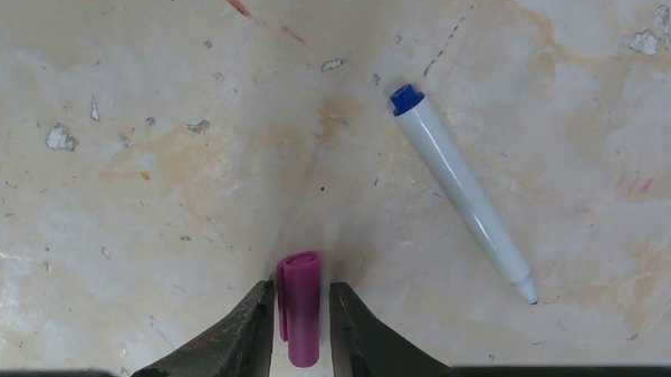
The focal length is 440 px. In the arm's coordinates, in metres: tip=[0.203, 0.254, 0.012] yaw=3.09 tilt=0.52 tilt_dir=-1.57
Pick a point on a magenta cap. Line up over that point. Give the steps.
Magenta cap: pixel (299, 269)
Going straight down, the gripper lands at: (302, 287)
Error right in the image: about -0.001 m
Error up in the image: about 0.010 m
Image right, in the arm's axes = (cos(yaw), sin(yaw)) = (cos(3.09), sin(3.09)) = (-0.999, 0.052)
Image up, in the arm's axes = (-sin(yaw), cos(yaw)) = (-0.052, -0.999)
Move = error right * image right + error up * image up = -0.001 * (-0.999, 0.052) + 0.010 * (-0.052, -0.999) = (0.000, -0.010) m
New position = tip + move = (0.203, 0.254) + (0.000, -0.010) = (0.203, 0.244) m
Length of the move = sqrt(0.000^2 + (-0.010)^2) = 0.010 m
Already lined up (within 0.02 m)? 0.010 < 0.02, so yes
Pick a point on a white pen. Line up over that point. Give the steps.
White pen: pixel (414, 112)
Going straight down, the gripper lands at: (302, 287)
Error right in the image: about 0.031 m
Error up in the image: about 0.060 m
Image right, in the arm's axes = (cos(yaw), sin(yaw)) = (cos(3.09), sin(3.09)) = (-0.999, 0.052)
Image up, in the arm's axes = (-sin(yaw), cos(yaw)) = (-0.052, -0.999)
Move = error right * image right + error up * image up = 0.031 * (-0.999, 0.052) + 0.060 * (-0.052, -0.999) = (-0.034, -0.058) m
New position = tip + move = (0.203, 0.254) + (-0.034, -0.058) = (0.169, 0.196) m
Length of the move = sqrt((-0.034)^2 + (-0.058)^2) = 0.067 m
Already lined up (within 0.02 m)? 0.067 >= 0.02, so no
